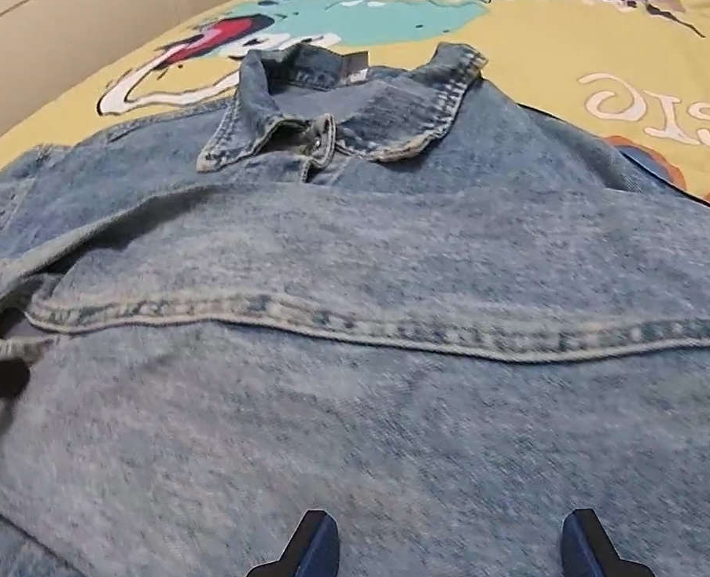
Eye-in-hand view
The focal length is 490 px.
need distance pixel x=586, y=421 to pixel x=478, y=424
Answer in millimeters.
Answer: Roughly 30 mm.
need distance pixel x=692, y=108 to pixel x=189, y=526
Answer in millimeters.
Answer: Roughly 428 mm.
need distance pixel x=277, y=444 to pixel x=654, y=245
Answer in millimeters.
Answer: Roughly 144 mm.
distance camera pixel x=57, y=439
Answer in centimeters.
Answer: Roughly 15 cm.
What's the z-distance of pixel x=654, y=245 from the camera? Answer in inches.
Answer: Roughly 6 in.
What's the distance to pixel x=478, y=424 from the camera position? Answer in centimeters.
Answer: Roughly 12 cm.
